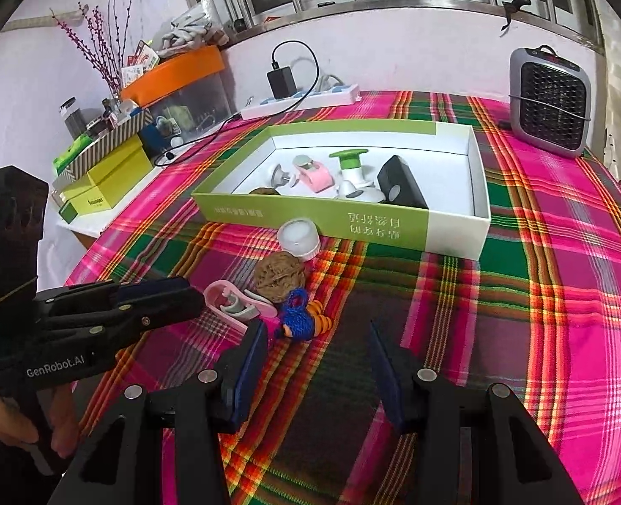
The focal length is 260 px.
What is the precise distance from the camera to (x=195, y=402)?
0.203ft

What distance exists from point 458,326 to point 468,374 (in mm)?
28

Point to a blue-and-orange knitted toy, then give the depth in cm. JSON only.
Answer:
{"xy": [301, 321], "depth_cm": 13.0}

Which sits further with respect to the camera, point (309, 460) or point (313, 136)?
point (313, 136)

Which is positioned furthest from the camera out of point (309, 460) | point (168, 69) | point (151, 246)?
point (168, 69)

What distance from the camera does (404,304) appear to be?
0.450ft

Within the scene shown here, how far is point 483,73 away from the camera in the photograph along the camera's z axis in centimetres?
33.8

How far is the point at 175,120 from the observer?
1.654 feet

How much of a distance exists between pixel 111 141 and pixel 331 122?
1.431 feet

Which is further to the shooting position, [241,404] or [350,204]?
[350,204]

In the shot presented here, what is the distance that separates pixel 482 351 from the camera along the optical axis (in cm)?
10.5

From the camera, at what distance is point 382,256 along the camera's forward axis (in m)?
0.164

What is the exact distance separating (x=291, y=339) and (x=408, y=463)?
92mm

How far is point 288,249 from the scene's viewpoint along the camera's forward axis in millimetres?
171

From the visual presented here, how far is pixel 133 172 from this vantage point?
443mm

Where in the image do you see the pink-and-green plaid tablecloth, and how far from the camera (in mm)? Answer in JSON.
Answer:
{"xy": [527, 315], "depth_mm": 107}

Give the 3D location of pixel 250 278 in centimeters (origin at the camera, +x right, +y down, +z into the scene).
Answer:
(-4.3, 1.9, 18.1)

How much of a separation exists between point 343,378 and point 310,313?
39 millimetres

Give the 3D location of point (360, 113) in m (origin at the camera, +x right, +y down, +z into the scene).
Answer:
(0.081, -0.227, 0.375)

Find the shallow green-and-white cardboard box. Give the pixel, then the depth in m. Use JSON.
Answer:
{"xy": [455, 225], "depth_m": 0.131}
